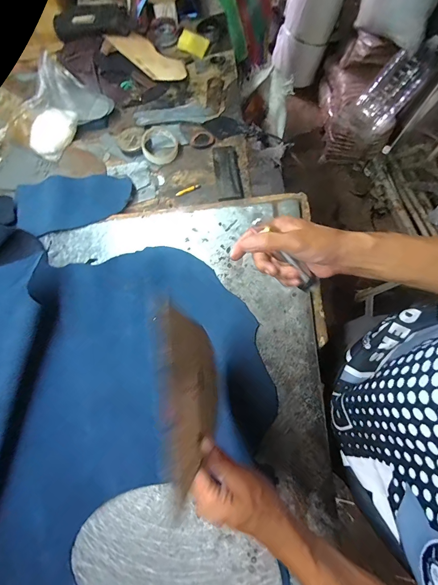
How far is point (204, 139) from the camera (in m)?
0.736
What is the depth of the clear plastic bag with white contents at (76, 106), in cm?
76.5
